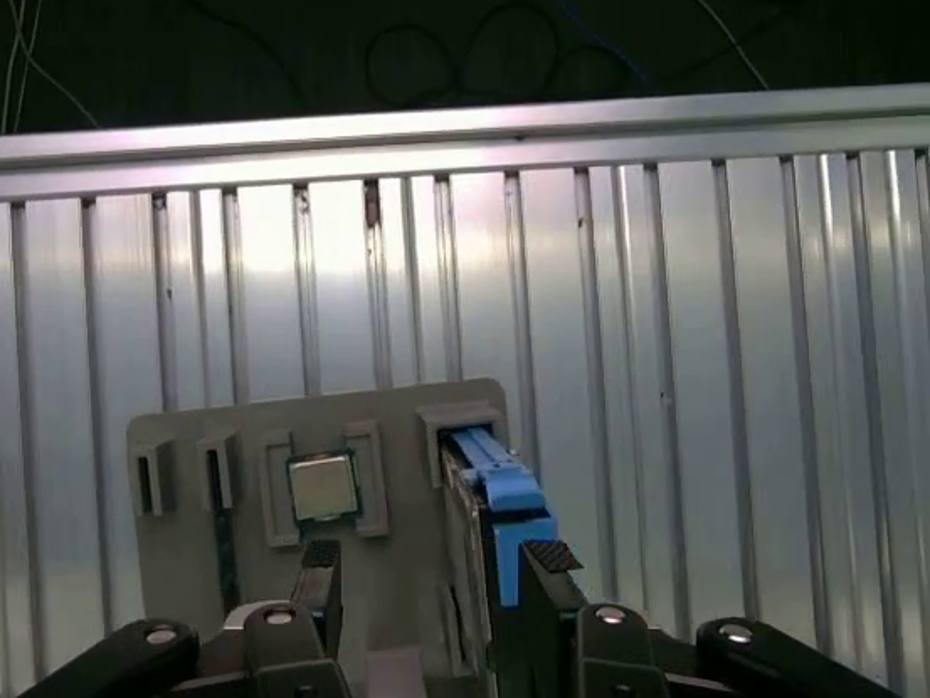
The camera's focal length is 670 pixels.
[request] Splitting the picture with one vertical line so the disk and the small square CPU chip at 322,486 land on different sides, which side gets the disk: right or left?
A. left B. right
[reply] B
[request] Looking at this photo, which side of the disk holds the small square CPU chip at 322,486, left or right?
A. right B. left
[reply] B
